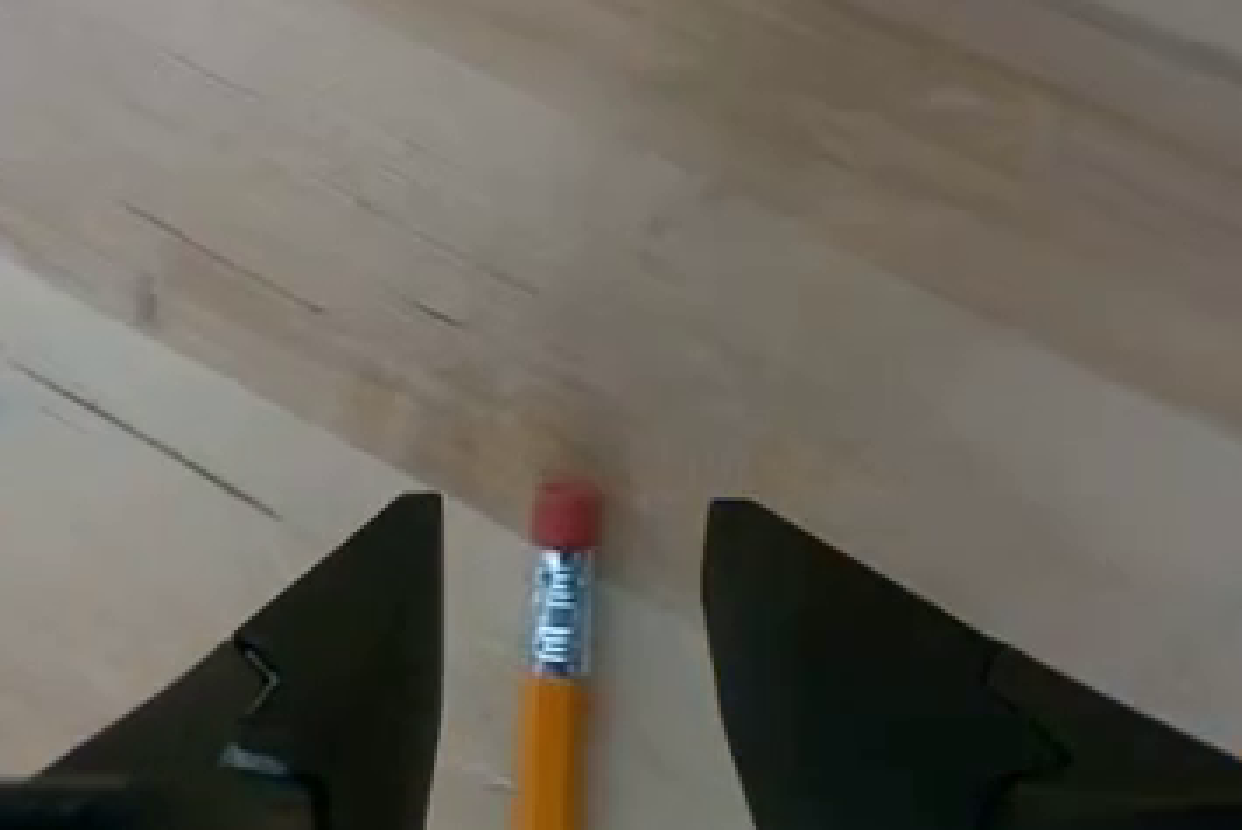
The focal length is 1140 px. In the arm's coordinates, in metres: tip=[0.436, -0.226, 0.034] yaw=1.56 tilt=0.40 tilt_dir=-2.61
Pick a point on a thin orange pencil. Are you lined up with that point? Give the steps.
Thin orange pencil: pixel (568, 509)
Where the gripper would land: (600, 512)
Error right in the picture: about -0.004 m
Error up in the picture: about 0.000 m
Picture right, in the arm's axes = (cos(yaw), sin(yaw)) = (cos(1.56), sin(1.56)) = (0.011, 1.000)
Picture up, in the arm's axes = (-sin(yaw), cos(yaw)) = (-1.000, 0.011)
Move = error right * picture right + error up * picture up = -0.004 * (0.011, 1.000) + 0.000 * (-1.000, 0.011) = (0.000, -0.004) m
Target = tip + move = (0.436, -0.226) + (0.000, -0.004) = (0.436, -0.230) m
Length of the move = sqrt(0.000^2 + (-0.004)^2) = 0.004 m
Lined up (within 0.02 m)? 0.004 < 0.02, so yes
